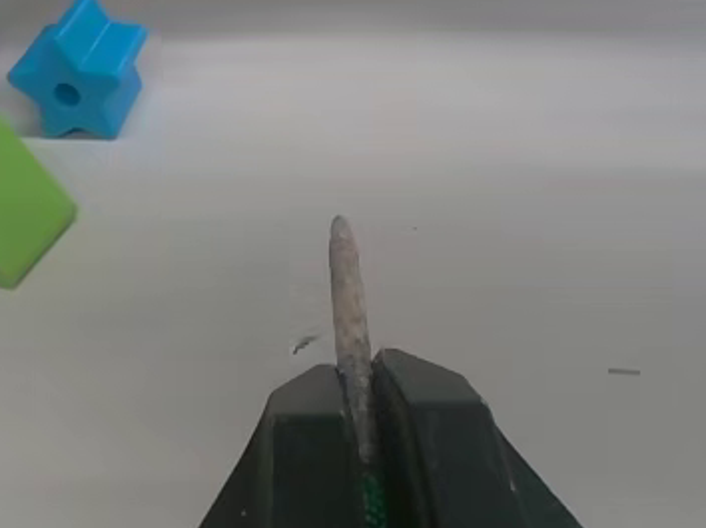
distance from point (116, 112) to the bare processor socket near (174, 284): no bare processor socket in view
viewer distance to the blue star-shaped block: 0.21 m
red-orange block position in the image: not in view
